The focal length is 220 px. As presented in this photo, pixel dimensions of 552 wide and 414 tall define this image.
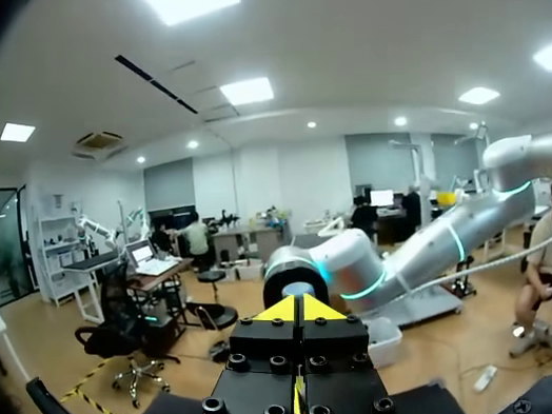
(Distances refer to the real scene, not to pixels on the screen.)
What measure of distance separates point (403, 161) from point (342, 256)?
5.465 m

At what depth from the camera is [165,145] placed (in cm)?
390.2

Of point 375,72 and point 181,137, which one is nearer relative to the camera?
point 375,72

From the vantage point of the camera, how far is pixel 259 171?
4916 mm

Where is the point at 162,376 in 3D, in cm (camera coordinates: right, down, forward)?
(-91.7, 128.0, 118.5)

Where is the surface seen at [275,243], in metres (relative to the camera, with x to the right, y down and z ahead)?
(-0.011, 0.576, 3.470)

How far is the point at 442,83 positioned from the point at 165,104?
3871 millimetres

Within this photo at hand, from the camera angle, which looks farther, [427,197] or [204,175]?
[204,175]

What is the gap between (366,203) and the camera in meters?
4.302

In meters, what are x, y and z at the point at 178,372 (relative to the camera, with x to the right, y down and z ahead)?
(-0.801, 1.269, 1.269)

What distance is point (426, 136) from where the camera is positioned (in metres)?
4.631

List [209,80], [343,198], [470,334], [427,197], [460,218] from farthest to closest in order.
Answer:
[343,198] > [209,80] > [427,197] > [470,334] > [460,218]

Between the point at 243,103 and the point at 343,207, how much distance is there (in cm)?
312.3

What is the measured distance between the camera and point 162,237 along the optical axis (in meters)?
4.474

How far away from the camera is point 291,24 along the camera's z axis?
1.409 meters

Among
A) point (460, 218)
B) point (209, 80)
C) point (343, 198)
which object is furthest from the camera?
point (343, 198)

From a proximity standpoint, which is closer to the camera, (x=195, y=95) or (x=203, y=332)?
(x=203, y=332)

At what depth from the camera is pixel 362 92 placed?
9.319 feet

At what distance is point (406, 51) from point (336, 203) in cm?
361.1

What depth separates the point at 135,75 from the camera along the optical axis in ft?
5.364

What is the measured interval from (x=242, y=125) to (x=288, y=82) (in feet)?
4.483

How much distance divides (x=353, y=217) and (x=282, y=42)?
9.651 ft

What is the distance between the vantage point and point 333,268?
0.361 m
